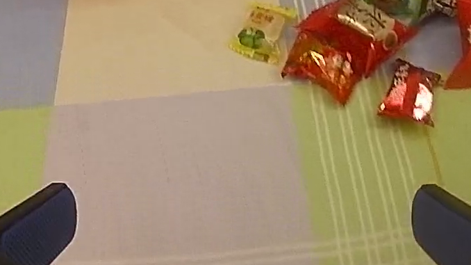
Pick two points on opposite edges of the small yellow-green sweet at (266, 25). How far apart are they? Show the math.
Real span: about 4.0 cm
Edge pixels: (253, 60), (274, 5)
Span in the image = sqrt((274 - 253)^2 + (60 - 5)^2) = 59 px
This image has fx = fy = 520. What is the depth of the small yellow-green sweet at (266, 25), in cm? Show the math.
Distance = focal length * real span / span in the image = 520 * 4.0 / 59 = 35.3 cm
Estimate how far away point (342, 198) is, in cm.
27.6
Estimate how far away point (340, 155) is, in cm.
29.2
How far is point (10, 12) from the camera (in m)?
0.351
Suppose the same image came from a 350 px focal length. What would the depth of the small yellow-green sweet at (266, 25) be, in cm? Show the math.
Distance = focal length * real span / span in the image = 350 * 4.0 / 59 = 23.7 cm
